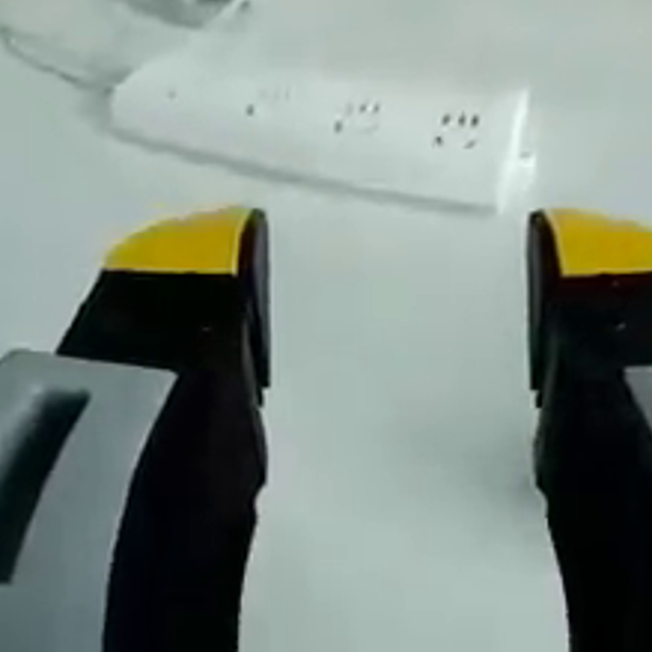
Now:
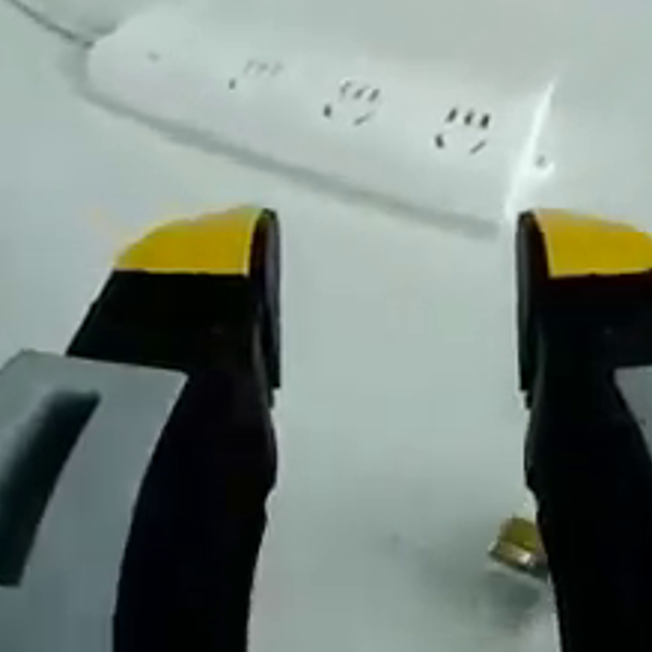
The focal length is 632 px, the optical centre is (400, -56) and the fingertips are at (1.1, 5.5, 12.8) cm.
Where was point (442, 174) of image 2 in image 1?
[440, 170]
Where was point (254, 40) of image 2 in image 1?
[258, 74]
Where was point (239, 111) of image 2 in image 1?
[257, 135]
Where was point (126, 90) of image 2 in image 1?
[147, 126]
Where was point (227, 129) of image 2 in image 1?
[248, 152]
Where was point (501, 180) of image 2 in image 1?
[493, 171]
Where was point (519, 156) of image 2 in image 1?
[506, 151]
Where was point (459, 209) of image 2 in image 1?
[457, 198]
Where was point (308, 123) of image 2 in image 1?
[321, 139]
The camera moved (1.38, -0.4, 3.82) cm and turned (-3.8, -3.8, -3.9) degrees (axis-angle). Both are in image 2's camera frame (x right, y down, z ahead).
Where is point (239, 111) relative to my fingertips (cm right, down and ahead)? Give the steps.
In image 1: (257, 135)
Lens distortion: small
Corrected for the turn = (257, 135) rotated by (3.8, 3.8, 3.9) degrees = (292, 80)
Shift in x = 292 - 239 = 53 px
Pixels from centre = 292 - 400 = -108 px
Depth = (focal length × move right - pixels from centre × move ahead) / shift = (632 × 1.38 - (-108) × 3.82) / 53 = (872.16 - (-412.56)) / 53 = 1284.72 / 53 = 24.2 cm
Right of the camera ≈ -6.4 cm
Down from the camera ≈ 6.7 cm
Offset = (right, down, depth) - fingertips = (-6.4, 6.7, 24.2) - (1.1, 5.5, 12.8) = (-7.5, 1.2, 11.4) cm
Is that point where the fingertips would close? no
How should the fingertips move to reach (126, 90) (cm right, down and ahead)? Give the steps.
In image 1: (147, 126)
Lens distortion: large, but it has little effect on this depth
Corrected for the turn = (147, 126) rotated by (3.8, 3.8, 3.9) degrees = (188, 62)
Shift in x = 188 - 126 = 62 px
Pixels from centre = 188 - 400 = -212 px
Depth = (focal length × move right - pixels from centre × move ahead) / shift = (632 × 1.38 - (-212) × 3.82) / 62 = (872.16 - (-809.84)) / 62 = 1682 / 62 = 27.1 cm
Right of the camera ≈ -12.8 cm
Down from the camera ≈ 6.9 cm
Offset = (right, down, depth) - fingertips = (-12.8, 6.9, 27.1) - (1.1, 5.5, 12.8) = (-13.9, 1.4, 14.3) cm
Is that point where the fingertips would close? no
